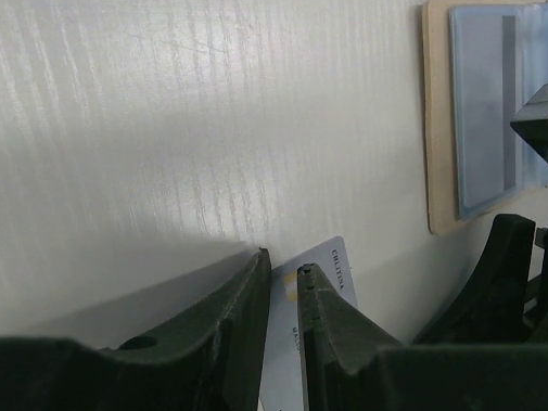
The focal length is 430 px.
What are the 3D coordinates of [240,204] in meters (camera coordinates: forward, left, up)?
(0.145, 0.011, 0.000)

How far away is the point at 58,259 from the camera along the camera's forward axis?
0.118 meters

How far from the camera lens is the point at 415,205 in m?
0.191

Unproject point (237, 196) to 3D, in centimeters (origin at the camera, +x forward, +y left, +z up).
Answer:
(14.4, 1.2, 0.3)

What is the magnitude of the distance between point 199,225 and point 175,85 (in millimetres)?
44

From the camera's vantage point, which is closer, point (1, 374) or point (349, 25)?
point (1, 374)

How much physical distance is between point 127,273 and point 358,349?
80 millimetres

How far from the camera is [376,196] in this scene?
178 millimetres

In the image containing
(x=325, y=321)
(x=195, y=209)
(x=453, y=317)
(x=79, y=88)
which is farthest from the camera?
(x=453, y=317)

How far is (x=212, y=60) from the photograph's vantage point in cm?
13.5

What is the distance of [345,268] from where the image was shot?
17.4cm

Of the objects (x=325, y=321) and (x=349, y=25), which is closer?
(x=325, y=321)

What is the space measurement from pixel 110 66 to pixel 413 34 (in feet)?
0.407

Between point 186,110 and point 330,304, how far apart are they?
7.3 centimetres

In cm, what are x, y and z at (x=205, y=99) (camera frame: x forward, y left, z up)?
(13.5, 2.1, 3.3)

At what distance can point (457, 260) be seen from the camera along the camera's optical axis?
21.4 cm

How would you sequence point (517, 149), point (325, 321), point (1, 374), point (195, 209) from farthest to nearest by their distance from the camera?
point (517, 149) → point (195, 209) → point (325, 321) → point (1, 374)

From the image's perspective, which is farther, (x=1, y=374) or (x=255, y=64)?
(x=255, y=64)

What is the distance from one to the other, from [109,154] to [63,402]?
0.312 feet

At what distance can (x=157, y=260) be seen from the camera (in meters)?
0.133

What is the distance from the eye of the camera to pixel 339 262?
0.563 ft

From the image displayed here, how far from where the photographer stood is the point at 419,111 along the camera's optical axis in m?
0.185

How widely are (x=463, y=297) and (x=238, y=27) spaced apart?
156mm
